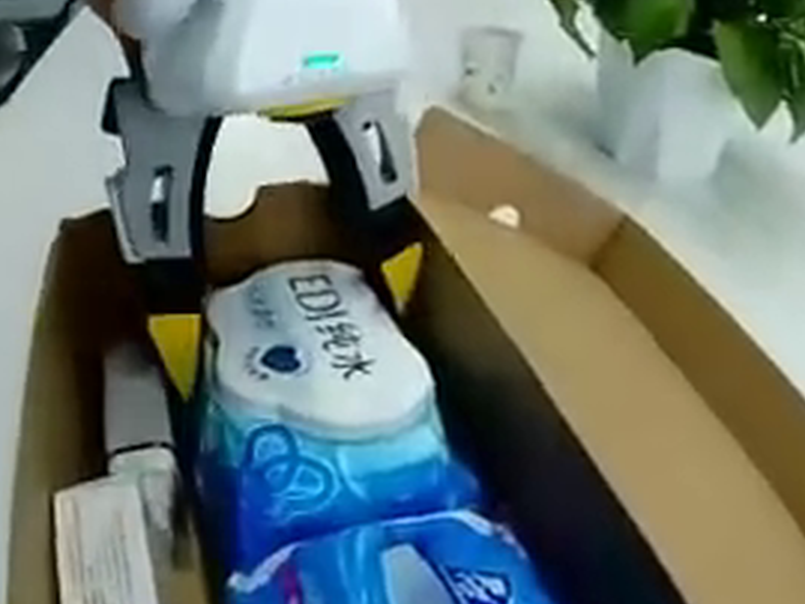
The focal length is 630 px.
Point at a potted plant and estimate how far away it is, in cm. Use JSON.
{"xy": [725, 7], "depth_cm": 39.0}
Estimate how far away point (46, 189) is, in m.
0.448
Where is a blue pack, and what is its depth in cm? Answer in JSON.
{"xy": [318, 426], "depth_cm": 20.0}
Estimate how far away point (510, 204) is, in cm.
32.3
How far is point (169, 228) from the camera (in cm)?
20.9
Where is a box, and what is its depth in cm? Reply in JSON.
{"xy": [677, 491], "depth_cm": 18.2}
